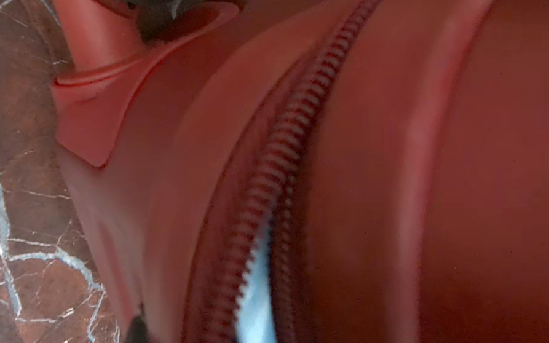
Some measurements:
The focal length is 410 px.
Q: Between the spot at (21, 285) and the spot at (1, 61), which is further from where the shot was taken? Answer in a sentence.
A: Given the spot at (1, 61) and the spot at (21, 285), the farther one from the lens is the spot at (21, 285).
Q: Which is nearer to us in this shot, the spot at (109, 5) or the spot at (46, 318)? Answer in a sentence.
A: In the comparison between the spot at (109, 5) and the spot at (46, 318), the closer to the camera is the spot at (109, 5).
Q: Can you tell how far the spot at (39, 307) is from the camera? Answer in a sentence.
A: The spot at (39, 307) sits 16.5 cm from the camera.
